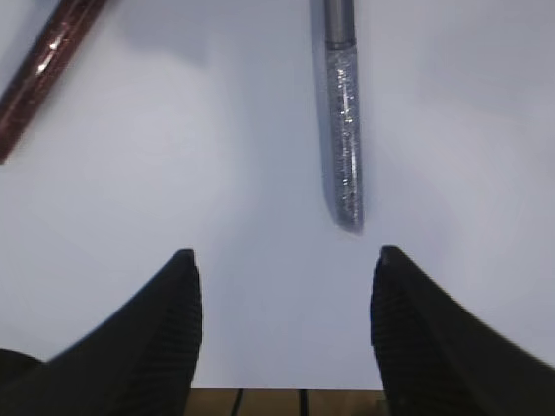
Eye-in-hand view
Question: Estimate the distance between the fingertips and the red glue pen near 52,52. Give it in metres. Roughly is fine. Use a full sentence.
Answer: Distance from the claw tips to the red glue pen near 52,52 is estimated at 0.13 metres.

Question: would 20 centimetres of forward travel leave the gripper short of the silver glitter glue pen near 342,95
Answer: No.

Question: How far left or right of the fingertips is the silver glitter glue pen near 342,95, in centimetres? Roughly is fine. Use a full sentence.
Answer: To line the gripper up with the silver glitter glue pen near 342,95, it needs to move 3 centimetres to the right.

